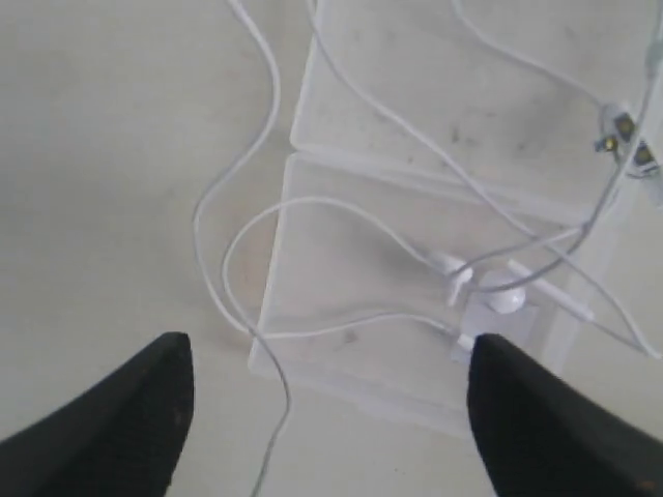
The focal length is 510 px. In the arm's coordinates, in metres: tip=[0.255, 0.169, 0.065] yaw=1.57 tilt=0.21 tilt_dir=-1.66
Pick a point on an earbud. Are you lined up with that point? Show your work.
Earbud: at (505, 302)
Where the gripper would land: (376, 242)
Gap right in the picture ≈ 0.051 m
Gap up in the picture ≈ -0.019 m
Picture right, in the arm's axes = (cos(yaw), sin(yaw)) = (cos(1.57), sin(1.57)) = (0.001, 1.000)
Picture up, in the arm's axes = (-sin(yaw), cos(yaw)) = (-1.000, 0.001)
Move = gap right * picture right + gap up * picture up = 0.051 * (0.001, 1.000) + (-0.019) * (-1.000, 0.001) = (0.019, 0.051) m
New position = tip + move = (0.255, 0.169) + (0.019, 0.051) = (0.274, 0.220) m
Distance to move = sqrt(0.019^2 + 0.051^2) = 0.054 m
Lined up (within 0.02 m)? 0.054 >= 0.02, so no
